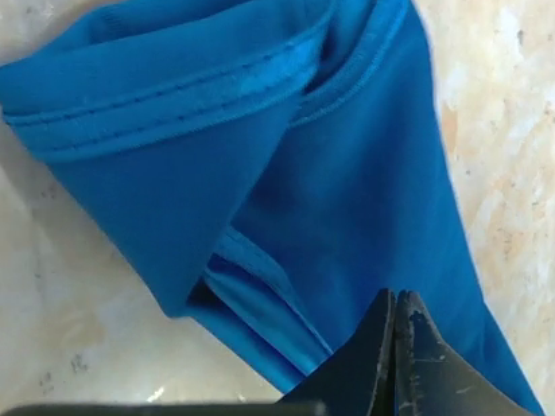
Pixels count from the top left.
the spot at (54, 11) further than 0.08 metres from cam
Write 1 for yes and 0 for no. 1
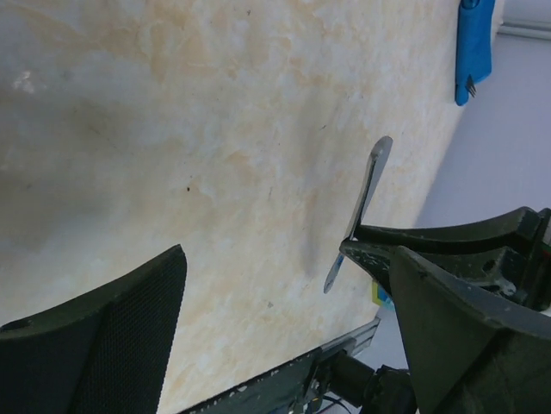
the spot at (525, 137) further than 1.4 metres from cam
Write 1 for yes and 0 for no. 0
